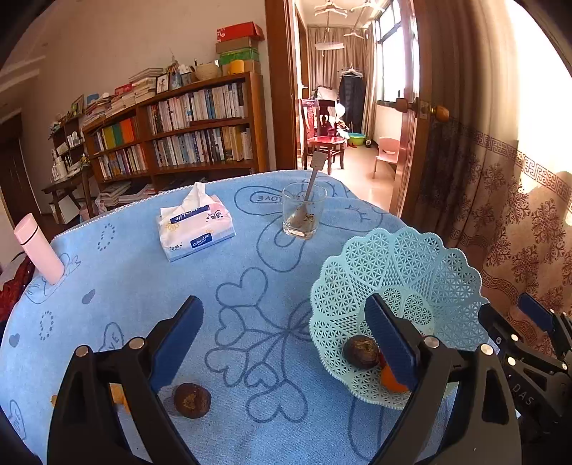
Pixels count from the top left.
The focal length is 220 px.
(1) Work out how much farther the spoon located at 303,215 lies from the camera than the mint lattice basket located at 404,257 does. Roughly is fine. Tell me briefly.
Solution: Estimated 78 millimetres.
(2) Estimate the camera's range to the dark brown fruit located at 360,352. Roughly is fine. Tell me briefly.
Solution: It's roughly 185 millimetres from the lens.
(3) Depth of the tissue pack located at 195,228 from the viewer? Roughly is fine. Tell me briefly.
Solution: Around 333 millimetres.
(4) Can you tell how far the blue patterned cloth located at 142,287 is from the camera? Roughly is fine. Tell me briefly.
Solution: 286 millimetres from the camera.
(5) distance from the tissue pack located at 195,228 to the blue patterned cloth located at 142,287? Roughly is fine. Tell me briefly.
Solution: I'd say 130 millimetres.
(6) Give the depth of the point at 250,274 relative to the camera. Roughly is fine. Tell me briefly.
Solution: 306 millimetres from the camera.
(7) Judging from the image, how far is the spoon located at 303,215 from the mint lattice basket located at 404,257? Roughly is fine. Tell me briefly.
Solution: They're about 166 millimetres apart.
